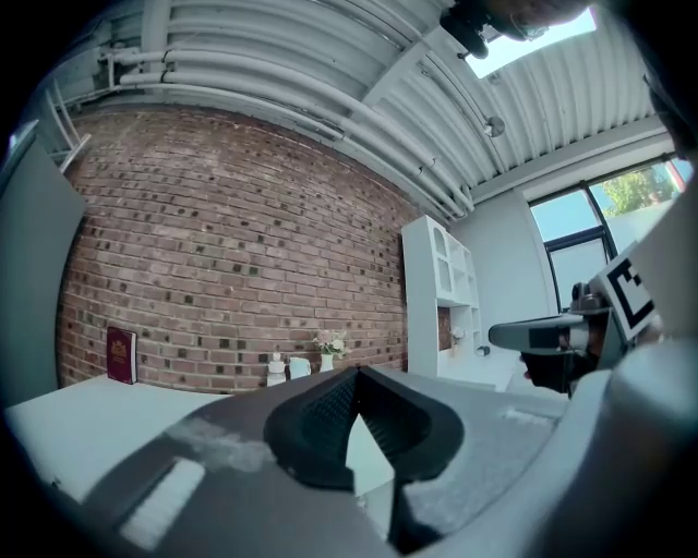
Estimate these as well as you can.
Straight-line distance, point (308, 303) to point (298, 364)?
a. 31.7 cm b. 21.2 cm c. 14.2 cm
a
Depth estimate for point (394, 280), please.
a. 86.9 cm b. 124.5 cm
b
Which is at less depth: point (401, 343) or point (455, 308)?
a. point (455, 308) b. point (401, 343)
b
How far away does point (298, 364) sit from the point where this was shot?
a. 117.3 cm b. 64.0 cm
b
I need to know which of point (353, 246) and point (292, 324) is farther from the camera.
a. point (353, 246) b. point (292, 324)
a
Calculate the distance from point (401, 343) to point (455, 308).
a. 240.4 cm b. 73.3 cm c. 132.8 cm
b
